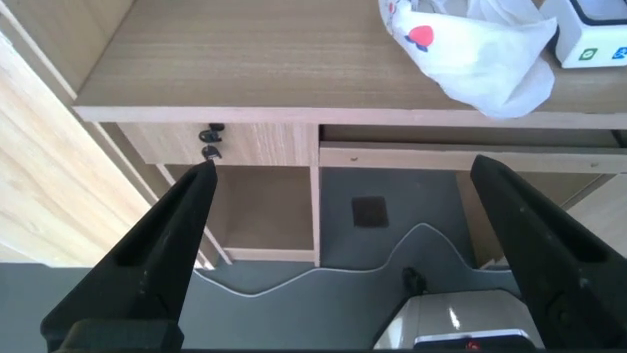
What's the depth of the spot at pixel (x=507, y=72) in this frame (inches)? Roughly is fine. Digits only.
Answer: 15
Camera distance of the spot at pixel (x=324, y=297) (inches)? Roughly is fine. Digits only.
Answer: 38
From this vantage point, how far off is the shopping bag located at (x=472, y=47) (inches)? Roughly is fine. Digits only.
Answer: 14
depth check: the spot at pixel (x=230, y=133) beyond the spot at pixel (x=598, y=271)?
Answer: Yep
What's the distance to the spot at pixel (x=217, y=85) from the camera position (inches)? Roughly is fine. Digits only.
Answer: 18
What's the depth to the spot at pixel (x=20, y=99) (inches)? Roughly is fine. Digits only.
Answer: 17
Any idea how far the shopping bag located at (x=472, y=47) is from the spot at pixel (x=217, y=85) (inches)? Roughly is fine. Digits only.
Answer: 12
